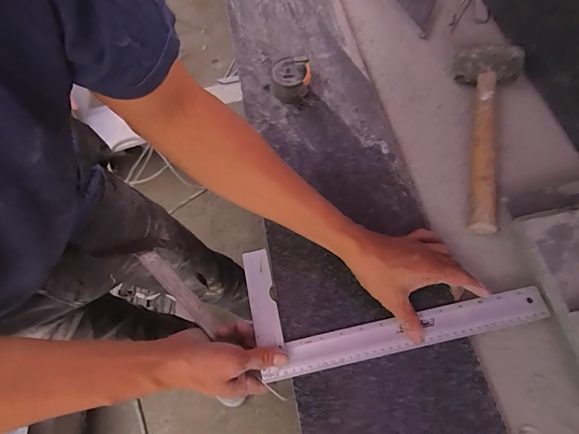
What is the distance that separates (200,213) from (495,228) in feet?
3.768

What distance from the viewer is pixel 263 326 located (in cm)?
45.4

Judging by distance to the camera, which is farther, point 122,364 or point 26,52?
point 122,364

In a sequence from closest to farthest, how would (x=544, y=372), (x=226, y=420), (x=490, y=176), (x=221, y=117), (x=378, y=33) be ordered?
1. (x=221, y=117)
2. (x=544, y=372)
3. (x=490, y=176)
4. (x=378, y=33)
5. (x=226, y=420)

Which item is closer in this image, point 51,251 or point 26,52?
point 26,52

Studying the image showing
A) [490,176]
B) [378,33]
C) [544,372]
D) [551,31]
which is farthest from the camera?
[378,33]

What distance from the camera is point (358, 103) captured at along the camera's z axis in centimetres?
60.3

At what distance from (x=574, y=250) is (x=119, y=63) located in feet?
1.661

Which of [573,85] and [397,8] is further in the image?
[397,8]

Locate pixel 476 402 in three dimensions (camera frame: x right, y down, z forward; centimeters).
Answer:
(21.1, 20.9, 40.3)

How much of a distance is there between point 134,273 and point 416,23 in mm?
703

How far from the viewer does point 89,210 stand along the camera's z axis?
489mm

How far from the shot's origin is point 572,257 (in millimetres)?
420

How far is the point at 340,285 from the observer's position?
475 millimetres

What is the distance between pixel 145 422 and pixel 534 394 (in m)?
1.136

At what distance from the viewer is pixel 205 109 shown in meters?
0.345

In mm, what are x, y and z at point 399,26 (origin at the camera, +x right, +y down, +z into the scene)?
(221, -383, 720)

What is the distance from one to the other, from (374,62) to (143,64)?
0.557 m

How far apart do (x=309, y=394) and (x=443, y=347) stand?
0.557ft

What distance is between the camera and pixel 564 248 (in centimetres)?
42.5

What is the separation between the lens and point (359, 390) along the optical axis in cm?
42.0

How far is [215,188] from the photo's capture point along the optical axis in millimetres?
384

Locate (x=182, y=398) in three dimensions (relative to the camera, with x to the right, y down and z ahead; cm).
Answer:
(-34.6, 58.8, 116.1)
